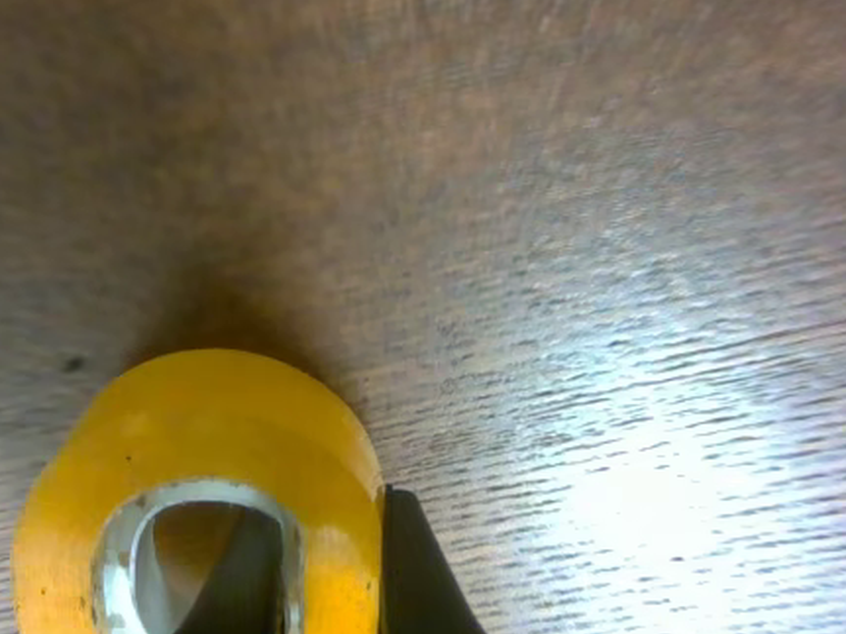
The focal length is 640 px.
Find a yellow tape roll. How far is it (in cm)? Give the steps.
Location: (211, 419)
Edges: (30, 496), (379, 496)
Span in the image = 379 − 30 = 349 px
True span ≈ 4.6 cm
Depth = focal length × true span / span in the image = 640 × 4.6 / 349 = 8.4 cm
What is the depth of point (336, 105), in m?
0.086
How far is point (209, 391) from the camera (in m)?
0.082
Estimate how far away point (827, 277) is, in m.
0.094
